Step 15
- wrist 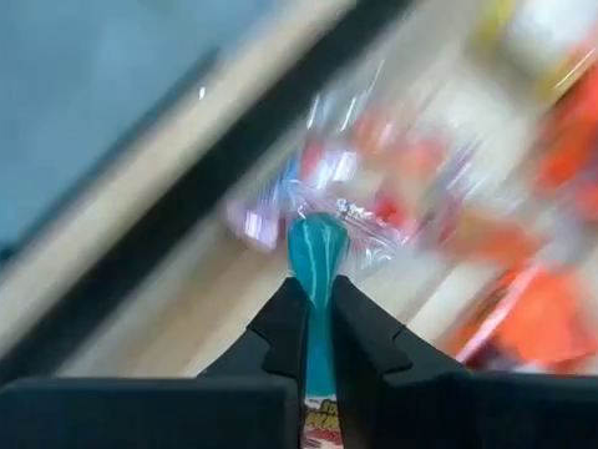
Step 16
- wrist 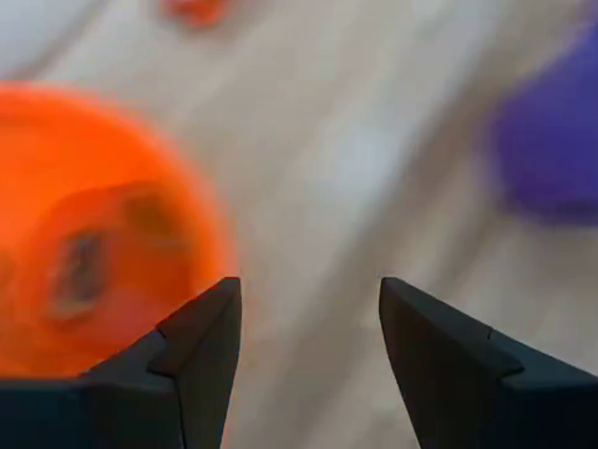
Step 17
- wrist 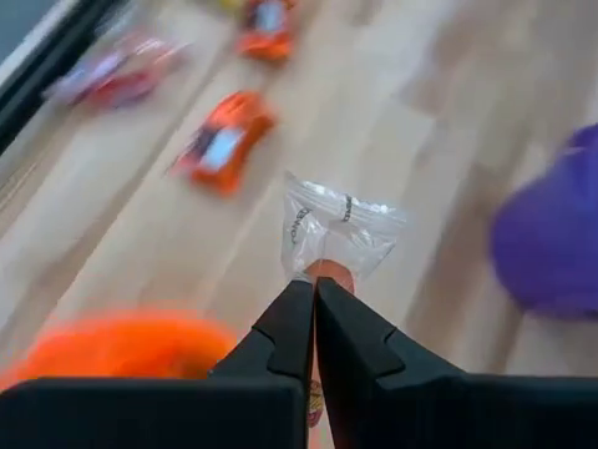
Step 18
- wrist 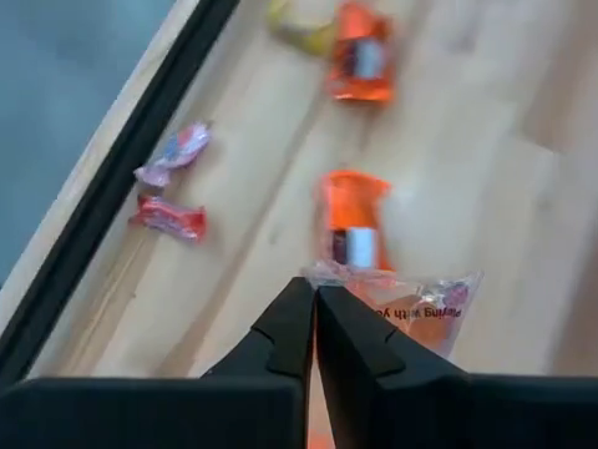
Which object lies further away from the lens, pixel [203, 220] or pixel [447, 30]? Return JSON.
{"answer": "pixel [447, 30]"}
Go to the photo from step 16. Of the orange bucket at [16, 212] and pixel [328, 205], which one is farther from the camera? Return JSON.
{"answer": "pixel [328, 205]"}
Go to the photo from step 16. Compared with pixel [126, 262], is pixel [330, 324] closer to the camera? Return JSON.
{"answer": false}
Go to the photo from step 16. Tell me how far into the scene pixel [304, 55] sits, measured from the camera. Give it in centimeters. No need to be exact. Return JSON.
{"answer_cm": 29}
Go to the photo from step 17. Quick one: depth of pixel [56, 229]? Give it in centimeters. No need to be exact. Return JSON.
{"answer_cm": 27}
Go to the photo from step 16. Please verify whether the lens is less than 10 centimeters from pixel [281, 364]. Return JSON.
{"answer": false}
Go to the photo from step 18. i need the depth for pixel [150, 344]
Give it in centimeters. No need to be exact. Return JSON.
{"answer_cm": 27}
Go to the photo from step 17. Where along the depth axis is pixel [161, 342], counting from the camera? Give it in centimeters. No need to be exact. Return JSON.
{"answer_cm": 17}
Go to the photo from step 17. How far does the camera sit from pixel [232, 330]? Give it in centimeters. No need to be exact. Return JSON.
{"answer_cm": 28}
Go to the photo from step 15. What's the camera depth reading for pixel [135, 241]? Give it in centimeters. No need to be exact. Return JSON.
{"answer_cm": 17}
